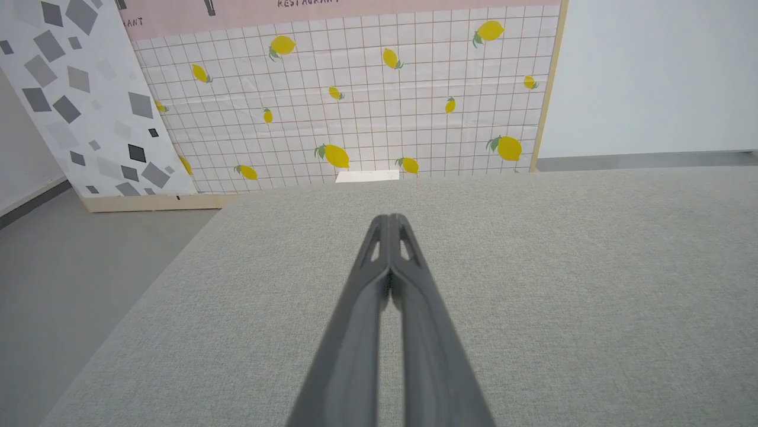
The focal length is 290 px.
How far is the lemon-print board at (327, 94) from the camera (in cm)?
93.2
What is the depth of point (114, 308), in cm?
81.9
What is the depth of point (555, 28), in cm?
78.1
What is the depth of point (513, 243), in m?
0.33
